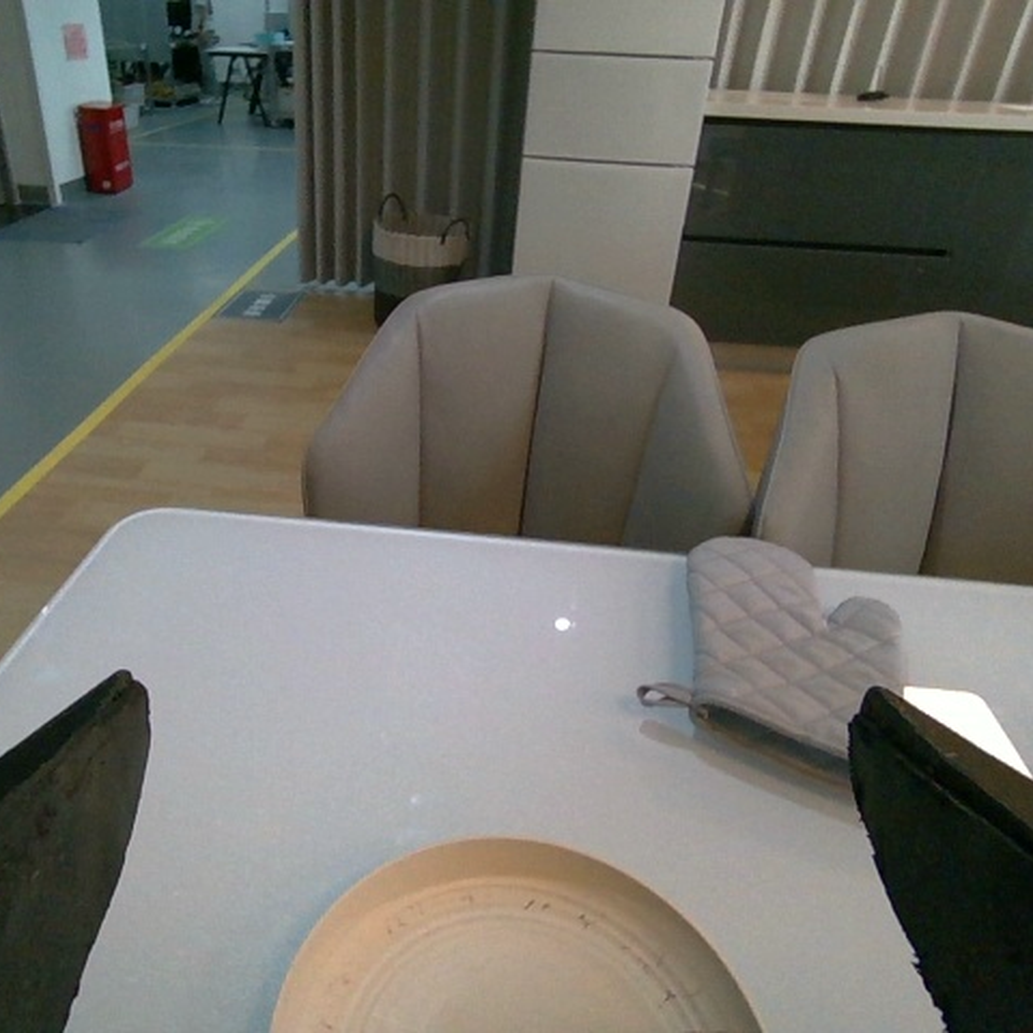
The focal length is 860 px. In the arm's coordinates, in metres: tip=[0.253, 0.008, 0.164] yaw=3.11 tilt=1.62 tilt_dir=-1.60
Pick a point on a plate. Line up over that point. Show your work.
Plate: at (515, 947)
Going straight down, the gripper lands: below the picture
Gap right in the picture ≈ 0.051 m
Gap up in the picture ≈ 0.212 m
Picture right, in the arm's axes = (cos(yaw), sin(yaw)) = (cos(3.11), sin(3.11)) = (-1.000, 0.032)
Picture up, in the arm's axes = (-sin(yaw), cos(yaw)) = (-0.032, -1.000)
Move = gap right × picture right + gap up × picture up = 0.051 × (-1.000, 0.032) + 0.212 × (-0.032, -1.000) = (-0.058, -0.210) m
Target = tip + move = (0.253, 0.008) + (-0.058, -0.210) = (0.195, -0.202) m
Distance to move = √((-0.058)² + (-0.210)²) = 0.218 m
Lined up to begin with (within 0.02 m)? 0.218 ≥ 0.02, so no
